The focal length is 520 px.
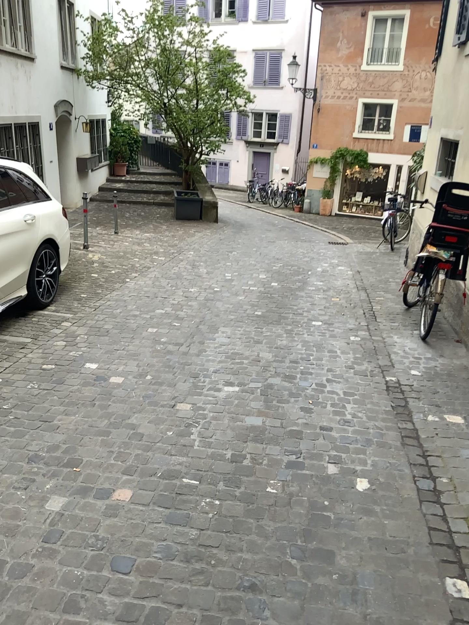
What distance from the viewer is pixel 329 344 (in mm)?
4434

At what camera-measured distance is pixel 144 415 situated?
317cm

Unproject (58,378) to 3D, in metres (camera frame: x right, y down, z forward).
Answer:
(-1.22, 0.51, 3.63)

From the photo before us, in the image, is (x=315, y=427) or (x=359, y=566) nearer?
(x=359, y=566)

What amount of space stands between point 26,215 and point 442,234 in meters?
3.75

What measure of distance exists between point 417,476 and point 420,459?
0.17m

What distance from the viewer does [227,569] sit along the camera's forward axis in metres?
2.00

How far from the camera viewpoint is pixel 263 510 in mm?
2357

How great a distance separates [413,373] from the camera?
13.0 ft

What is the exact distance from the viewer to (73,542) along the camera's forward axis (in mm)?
2100

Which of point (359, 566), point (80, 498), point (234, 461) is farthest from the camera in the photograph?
point (234, 461)

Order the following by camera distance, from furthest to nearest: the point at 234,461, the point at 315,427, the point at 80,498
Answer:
the point at 315,427
the point at 234,461
the point at 80,498

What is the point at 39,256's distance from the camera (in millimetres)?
4859

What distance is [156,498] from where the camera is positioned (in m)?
2.40

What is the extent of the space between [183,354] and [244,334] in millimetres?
674

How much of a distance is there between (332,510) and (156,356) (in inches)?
82.4

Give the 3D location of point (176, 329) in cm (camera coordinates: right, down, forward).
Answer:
(-52, 21, 465)

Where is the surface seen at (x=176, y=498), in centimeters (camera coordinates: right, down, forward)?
(-27, 89, 241)

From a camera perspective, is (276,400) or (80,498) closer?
(80,498)

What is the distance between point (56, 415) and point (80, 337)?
132 cm

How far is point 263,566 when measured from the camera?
2021 millimetres

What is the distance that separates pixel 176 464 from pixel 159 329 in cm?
208

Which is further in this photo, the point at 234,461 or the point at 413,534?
the point at 234,461
